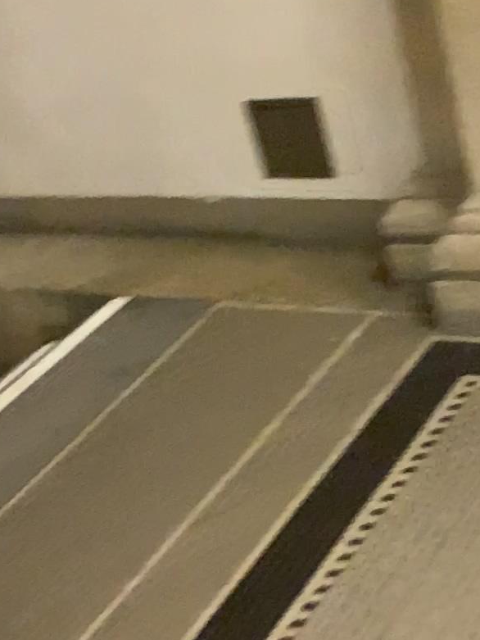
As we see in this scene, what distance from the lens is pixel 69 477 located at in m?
2.62

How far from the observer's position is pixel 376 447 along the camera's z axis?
239 centimetres

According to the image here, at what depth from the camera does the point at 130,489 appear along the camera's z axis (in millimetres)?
2514

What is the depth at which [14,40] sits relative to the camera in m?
3.46

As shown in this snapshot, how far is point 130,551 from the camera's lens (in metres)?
2.33

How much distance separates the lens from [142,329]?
10.2 feet

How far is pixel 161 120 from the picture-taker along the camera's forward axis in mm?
3337

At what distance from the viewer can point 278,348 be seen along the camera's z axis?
9.36ft
